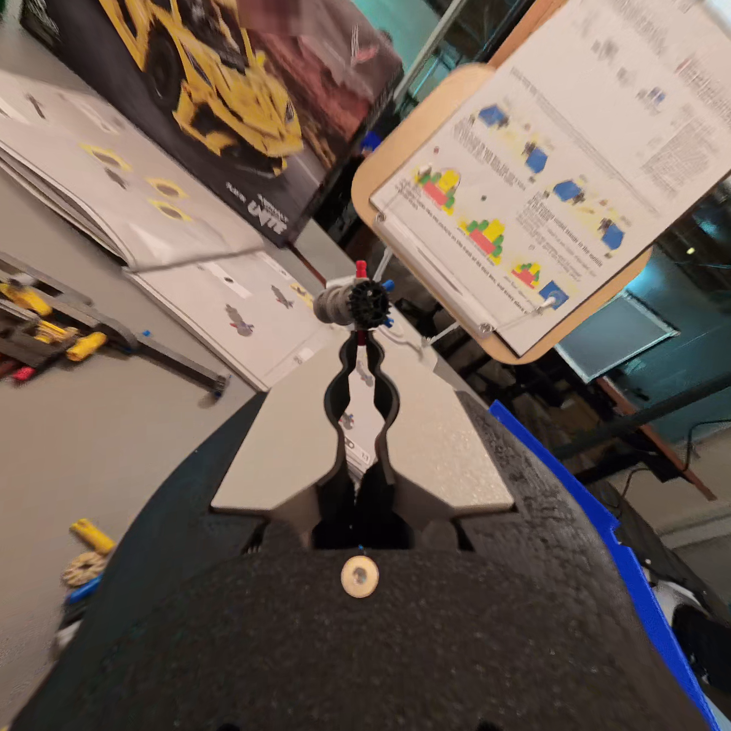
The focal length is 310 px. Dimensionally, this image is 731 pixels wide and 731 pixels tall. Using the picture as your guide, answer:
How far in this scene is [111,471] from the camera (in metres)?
0.167

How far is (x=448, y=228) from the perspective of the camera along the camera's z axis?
15.41 inches

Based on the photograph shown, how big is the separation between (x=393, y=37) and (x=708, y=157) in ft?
14.076

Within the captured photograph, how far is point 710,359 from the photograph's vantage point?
10.567 ft

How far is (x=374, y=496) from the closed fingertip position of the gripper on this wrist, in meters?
0.161

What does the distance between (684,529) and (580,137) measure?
5.204 metres

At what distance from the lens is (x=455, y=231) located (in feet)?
1.282

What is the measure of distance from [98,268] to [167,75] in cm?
30.5

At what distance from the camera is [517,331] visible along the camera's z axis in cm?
38.8

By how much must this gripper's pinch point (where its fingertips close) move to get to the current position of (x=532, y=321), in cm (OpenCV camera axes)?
(21.2, -4.0, 23.5)

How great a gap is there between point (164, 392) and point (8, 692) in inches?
5.60

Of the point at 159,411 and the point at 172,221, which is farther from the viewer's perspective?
the point at 172,221

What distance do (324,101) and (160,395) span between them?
0.374 meters

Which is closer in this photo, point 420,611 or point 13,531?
point 420,611

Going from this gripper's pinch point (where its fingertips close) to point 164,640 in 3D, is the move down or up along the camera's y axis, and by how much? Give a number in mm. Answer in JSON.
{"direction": "down", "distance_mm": 54}

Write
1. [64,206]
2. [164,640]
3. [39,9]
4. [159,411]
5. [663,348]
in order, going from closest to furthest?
1. [164,640]
2. [159,411]
3. [64,206]
4. [39,9]
5. [663,348]

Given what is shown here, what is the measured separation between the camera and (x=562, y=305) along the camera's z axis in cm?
38.4

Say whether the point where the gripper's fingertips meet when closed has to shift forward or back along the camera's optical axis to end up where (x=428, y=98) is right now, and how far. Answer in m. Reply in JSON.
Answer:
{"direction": "forward", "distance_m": 0.237}

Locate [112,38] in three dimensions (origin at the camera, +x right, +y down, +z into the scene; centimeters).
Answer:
(-29.6, -38.3, 35.9)

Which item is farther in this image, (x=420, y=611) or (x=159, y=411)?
(x=159, y=411)

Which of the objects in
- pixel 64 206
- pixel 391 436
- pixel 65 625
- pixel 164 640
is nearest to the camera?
pixel 164 640

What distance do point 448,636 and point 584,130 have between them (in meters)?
0.528

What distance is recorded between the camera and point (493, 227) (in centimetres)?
38.7

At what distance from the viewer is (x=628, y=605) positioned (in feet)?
0.163

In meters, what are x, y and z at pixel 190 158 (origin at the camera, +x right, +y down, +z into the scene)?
(-0.235, -0.277, 0.411)

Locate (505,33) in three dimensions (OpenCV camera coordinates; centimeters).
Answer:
(50.6, -120.1, 110.9)

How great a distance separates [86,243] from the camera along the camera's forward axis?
24.5 centimetres
